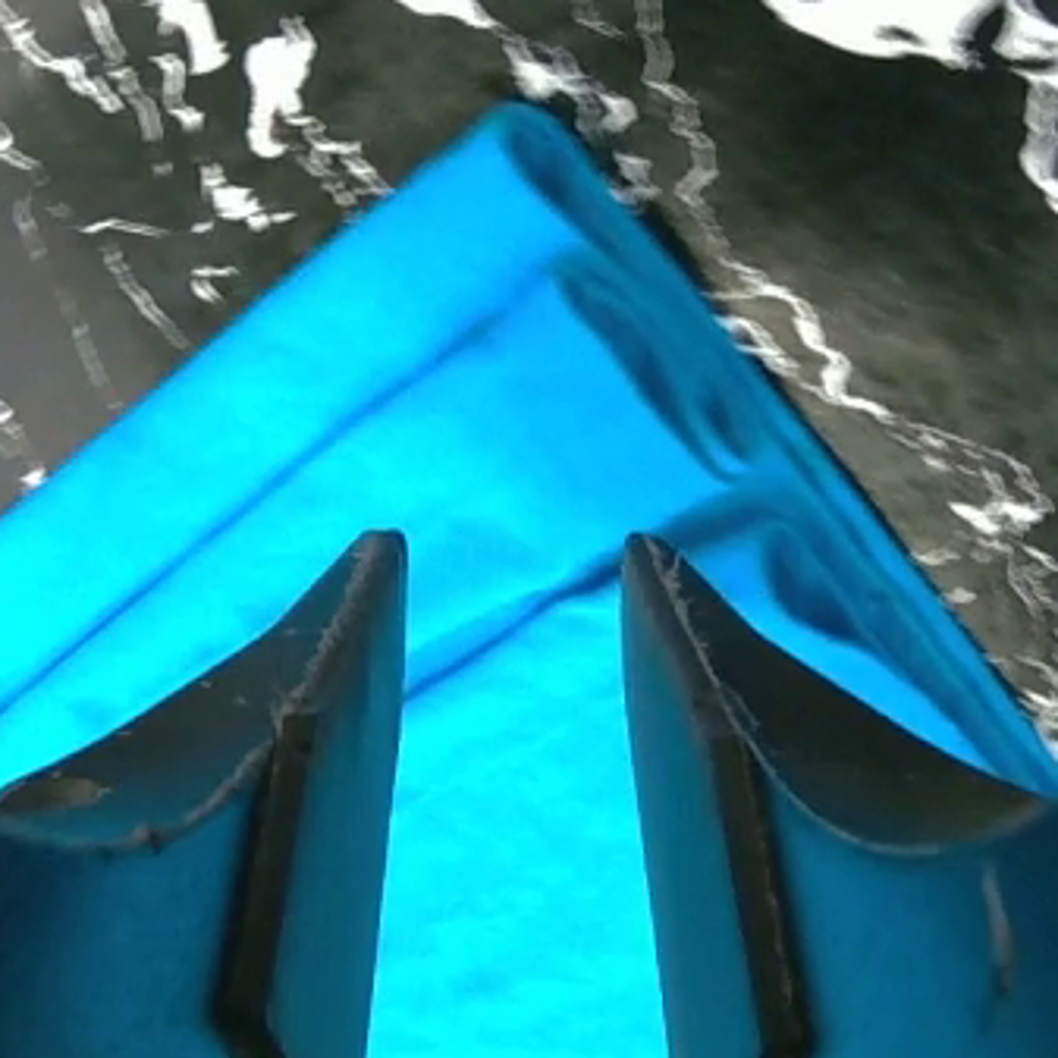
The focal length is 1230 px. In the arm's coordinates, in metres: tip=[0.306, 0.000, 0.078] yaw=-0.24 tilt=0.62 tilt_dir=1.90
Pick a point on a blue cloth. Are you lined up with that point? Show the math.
Blue cloth: pixel (494, 375)
Where the gripper would land if lowered straight down: (653, 388)
Offset right in the picture ~ -0.029 m
Offset up in the picture ~ -0.001 m
Picture right, in the arm's axes = (cos(yaw), sin(yaw)) = (cos(-0.24), sin(-0.24)) = (0.971, -0.238)
Picture up, in the arm's axes = (-sin(yaw), cos(yaw)) = (0.238, 0.971)
Move = offset right * picture right + offset up * picture up = -0.029 * (0.971, -0.238) + (-0.001) * (0.238, 0.971) = (-0.028, 0.006) m
Goal = tip + move = (0.306, 0.000) + (-0.028, 0.006) = (0.278, 0.006) m
Length of the move = sqrt((-0.028)**2 + 0.006**2) = 0.029 m
Lined up (within 0.02 m)? 0.029 >= 0.02, so no
